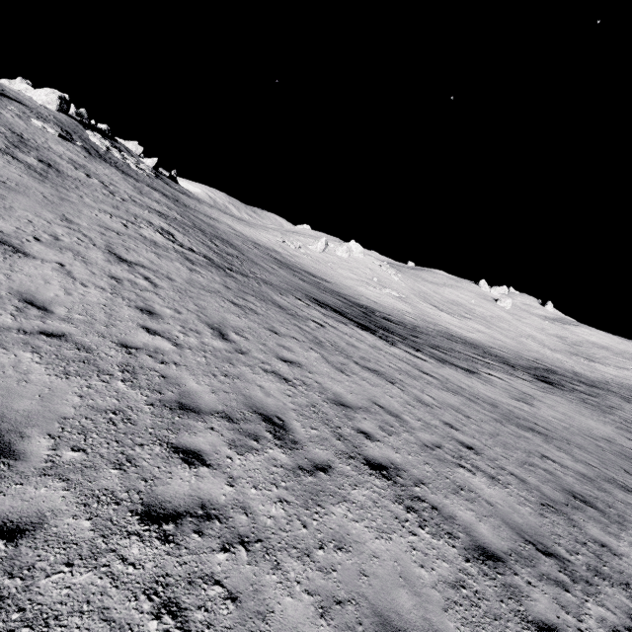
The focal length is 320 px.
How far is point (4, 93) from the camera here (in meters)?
30.0

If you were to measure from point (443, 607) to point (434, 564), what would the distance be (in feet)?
1.98

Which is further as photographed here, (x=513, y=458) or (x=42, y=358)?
(x=513, y=458)

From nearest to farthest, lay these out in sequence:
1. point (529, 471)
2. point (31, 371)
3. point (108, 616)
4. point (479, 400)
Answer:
1. point (108, 616)
2. point (31, 371)
3. point (529, 471)
4. point (479, 400)

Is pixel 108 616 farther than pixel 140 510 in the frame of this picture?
No

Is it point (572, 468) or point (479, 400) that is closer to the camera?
point (572, 468)

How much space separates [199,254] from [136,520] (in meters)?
16.0

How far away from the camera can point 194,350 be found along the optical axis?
7.85m

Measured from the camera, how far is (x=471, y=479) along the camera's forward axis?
24.5ft

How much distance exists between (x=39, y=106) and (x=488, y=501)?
176ft

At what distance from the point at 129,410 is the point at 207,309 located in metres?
5.78

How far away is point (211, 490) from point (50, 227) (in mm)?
12093

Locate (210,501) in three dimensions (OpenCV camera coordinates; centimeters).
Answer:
(-142, 250, 427)

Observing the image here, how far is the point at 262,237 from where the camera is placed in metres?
44.4

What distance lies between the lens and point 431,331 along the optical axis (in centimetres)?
3228

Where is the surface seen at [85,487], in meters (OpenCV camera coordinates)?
(-2.76, 2.05, 3.79)

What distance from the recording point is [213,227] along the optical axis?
3281 centimetres

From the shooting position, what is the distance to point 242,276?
17547 millimetres

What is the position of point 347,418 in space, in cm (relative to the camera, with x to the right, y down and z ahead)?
(77, 253, 782)

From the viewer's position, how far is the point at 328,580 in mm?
3902

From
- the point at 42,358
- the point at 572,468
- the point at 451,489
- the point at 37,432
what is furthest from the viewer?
the point at 572,468

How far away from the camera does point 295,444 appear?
607 centimetres

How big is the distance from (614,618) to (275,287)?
16493 millimetres
